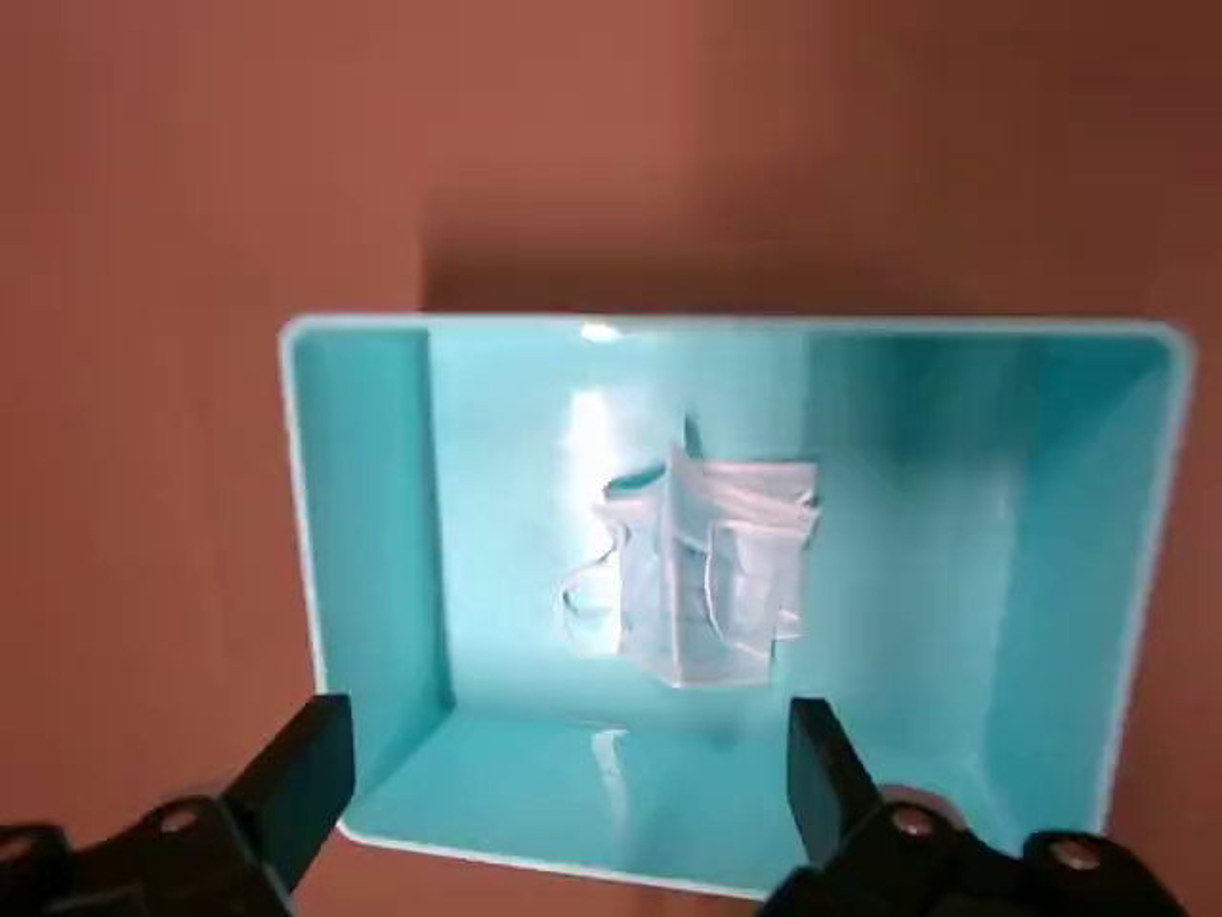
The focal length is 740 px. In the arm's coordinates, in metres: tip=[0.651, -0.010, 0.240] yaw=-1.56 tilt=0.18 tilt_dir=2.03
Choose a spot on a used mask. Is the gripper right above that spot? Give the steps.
Used mask: at (707, 574)
Going straight down, the gripper lands at: (675, 481)
Offset right in the picture ≈ 0.016 m
Offset up in the picture ≈ -0.048 m
Picture right, in the arm's axes = (cos(yaw), sin(yaw)) = (cos(-1.56), sin(-1.56)) = (0.011, -1.000)
Picture up, in the arm's axes = (-sin(yaw), cos(yaw)) = (1.000, 0.011)
Move = offset right × picture right + offset up × picture up = 0.016 × (0.011, -1.000) + (-0.048) × (1.000, 0.011) = (-0.048, -0.017) m
Target = tip + move = (0.651, -0.010) + (-0.048, -0.017) = (0.603, -0.027) m
Distance to move = √((-0.048)² + (-0.017)²) = 0.051 m
Lined up (within 0.02 m)? 0.051 ≥ 0.02, so no
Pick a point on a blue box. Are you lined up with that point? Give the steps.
Blue box: at (898, 660)
Going straight down, the gripper lands at: (675, 481)
Offset right in the picture ≈ 0.114 m
Offset up in the picture ≈ -0.091 m
Picture right, in the arm's axes = (cos(yaw), sin(yaw)) = (cos(-1.56), sin(-1.56)) = (0.011, -1.000)
Picture up, in the arm's axes = (-sin(yaw), cos(yaw)) = (1.000, 0.011)
Move = offset right × picture right + offset up × picture up = 0.114 × (0.011, -1.000) + (-0.091) × (1.000, 0.011) = (-0.090, -0.115) m
Target = tip + move = (0.651, -0.010) + (-0.090, -0.115) = (0.561, -0.125) m
Distance to move = √((-0.090)² + (-0.115)²) = 0.146 m
Lined up (within 0.02 m)? 0.146 ≥ 0.02, so no
